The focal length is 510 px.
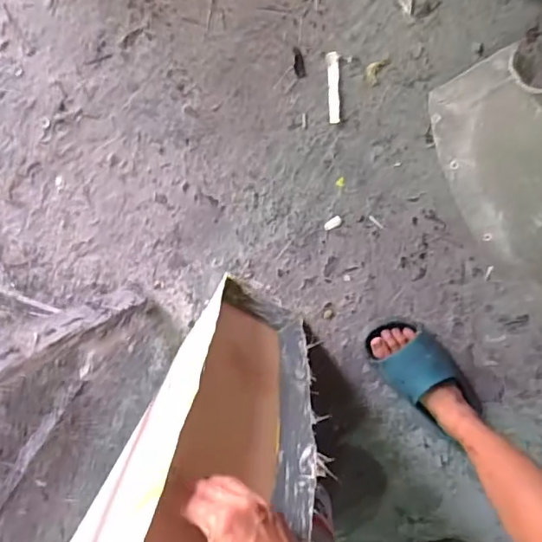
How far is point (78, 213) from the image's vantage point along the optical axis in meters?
0.909

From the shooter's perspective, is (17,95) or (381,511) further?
(381,511)

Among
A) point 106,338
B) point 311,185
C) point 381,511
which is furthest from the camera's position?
point 381,511

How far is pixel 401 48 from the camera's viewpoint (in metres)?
0.808

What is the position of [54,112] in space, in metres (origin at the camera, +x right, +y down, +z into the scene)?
(-0.373, -0.273, 0.874)

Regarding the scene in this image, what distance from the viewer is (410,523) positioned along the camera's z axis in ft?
3.239

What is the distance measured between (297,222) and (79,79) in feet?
1.448

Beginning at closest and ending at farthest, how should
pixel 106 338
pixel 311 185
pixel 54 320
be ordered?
pixel 54 320 < pixel 106 338 < pixel 311 185

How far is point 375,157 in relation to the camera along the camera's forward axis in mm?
854

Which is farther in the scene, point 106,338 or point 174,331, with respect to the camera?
point 174,331

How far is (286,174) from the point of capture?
873mm

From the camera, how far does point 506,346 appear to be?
908mm

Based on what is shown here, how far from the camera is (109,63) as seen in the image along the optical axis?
0.848 m

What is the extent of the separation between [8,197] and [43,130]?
13.9 cm

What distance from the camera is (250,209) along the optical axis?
2.921 feet

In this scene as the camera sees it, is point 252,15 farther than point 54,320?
Yes

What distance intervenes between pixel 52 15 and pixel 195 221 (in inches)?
16.03

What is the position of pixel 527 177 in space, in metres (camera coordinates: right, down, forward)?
(0.326, -0.119, 0.645)

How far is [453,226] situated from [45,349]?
65.8 cm

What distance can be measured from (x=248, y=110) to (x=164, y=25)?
19.1 cm

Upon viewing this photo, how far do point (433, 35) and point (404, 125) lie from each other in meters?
0.141

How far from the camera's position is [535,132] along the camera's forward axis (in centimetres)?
61.2

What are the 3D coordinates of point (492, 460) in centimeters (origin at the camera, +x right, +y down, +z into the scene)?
(29.8, 25.5, 68.4)
